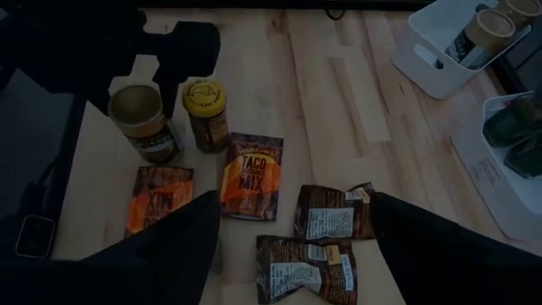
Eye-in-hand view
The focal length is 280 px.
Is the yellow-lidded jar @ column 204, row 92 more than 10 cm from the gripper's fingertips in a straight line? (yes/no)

Yes.

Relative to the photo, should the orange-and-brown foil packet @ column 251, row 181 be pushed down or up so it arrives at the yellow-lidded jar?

Up.

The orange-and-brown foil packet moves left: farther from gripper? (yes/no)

Yes.

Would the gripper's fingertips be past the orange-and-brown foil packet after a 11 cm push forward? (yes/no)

No.

